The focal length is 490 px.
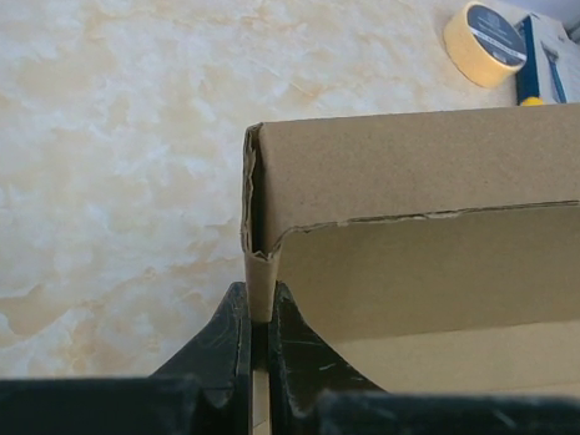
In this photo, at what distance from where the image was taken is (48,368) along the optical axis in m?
0.276

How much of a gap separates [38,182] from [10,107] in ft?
0.200

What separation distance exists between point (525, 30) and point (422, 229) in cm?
68.5

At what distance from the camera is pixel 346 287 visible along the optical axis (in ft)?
0.551

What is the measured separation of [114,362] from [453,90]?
49.5cm

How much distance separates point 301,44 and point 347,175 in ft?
1.461

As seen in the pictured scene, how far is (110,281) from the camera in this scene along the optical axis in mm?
314

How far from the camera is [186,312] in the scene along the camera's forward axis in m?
0.331

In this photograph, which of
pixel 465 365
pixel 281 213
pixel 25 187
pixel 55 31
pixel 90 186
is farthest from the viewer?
pixel 55 31

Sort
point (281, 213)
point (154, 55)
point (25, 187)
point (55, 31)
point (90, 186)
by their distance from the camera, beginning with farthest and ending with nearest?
point (154, 55) → point (55, 31) → point (90, 186) → point (25, 187) → point (281, 213)

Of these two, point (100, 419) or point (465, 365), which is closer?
point (100, 419)

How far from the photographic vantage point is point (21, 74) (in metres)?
0.345

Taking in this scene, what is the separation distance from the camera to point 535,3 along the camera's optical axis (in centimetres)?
80.5

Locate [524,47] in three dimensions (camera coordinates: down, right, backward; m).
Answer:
(-0.216, 0.298, -0.643)

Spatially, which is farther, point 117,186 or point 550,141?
point 117,186

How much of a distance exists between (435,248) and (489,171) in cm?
6.2

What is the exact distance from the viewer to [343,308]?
0.597 ft

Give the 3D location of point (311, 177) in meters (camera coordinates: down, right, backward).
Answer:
(-0.007, 0.004, -0.091)

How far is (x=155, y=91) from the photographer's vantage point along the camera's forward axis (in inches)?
15.53

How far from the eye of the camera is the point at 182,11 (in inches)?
17.54

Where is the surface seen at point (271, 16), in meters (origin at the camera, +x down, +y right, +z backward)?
(-0.204, -0.020, -0.501)

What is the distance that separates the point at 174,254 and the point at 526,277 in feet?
0.771

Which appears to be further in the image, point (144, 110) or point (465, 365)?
point (144, 110)
